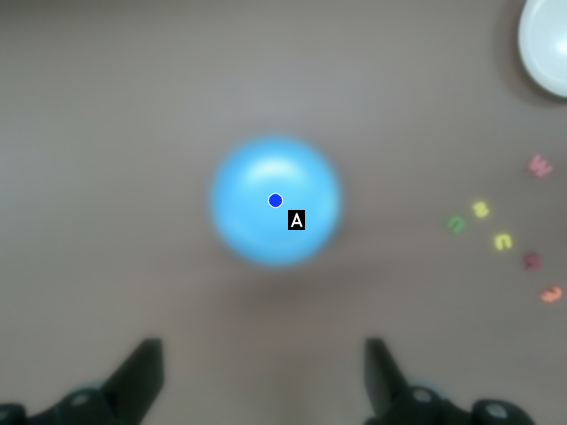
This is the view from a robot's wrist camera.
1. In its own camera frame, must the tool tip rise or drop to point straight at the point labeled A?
up
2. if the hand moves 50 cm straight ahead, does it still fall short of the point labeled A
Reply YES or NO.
NO
